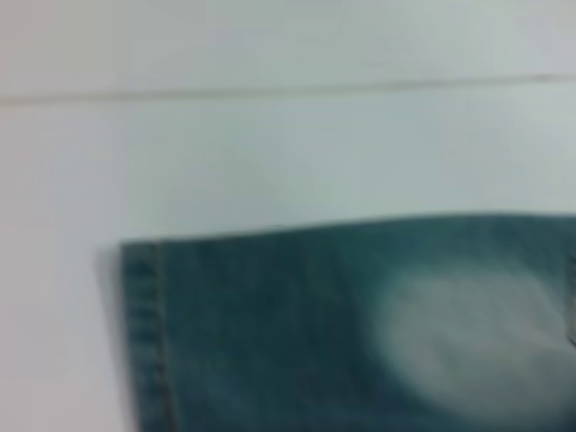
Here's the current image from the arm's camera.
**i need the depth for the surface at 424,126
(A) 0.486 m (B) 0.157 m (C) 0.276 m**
A

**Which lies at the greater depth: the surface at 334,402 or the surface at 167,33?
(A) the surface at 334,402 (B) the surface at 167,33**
B

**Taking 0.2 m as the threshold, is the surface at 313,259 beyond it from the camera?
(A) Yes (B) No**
A

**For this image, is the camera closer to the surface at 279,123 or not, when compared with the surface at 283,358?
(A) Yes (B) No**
B

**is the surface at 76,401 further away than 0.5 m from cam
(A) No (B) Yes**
A

